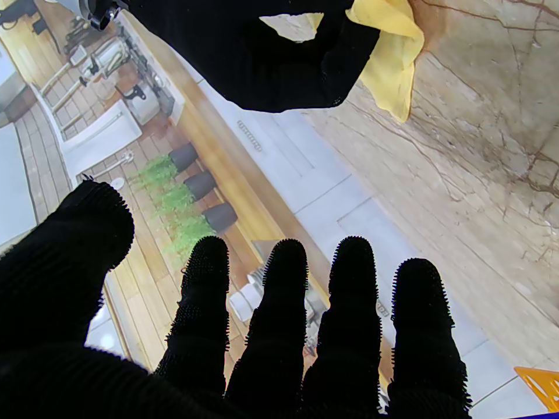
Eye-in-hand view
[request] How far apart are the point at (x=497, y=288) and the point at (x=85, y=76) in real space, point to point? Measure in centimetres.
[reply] 86.0 cm.
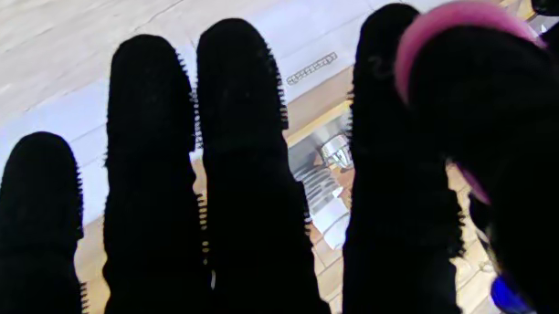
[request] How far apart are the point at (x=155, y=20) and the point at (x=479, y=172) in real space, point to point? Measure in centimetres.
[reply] 30.5 cm.
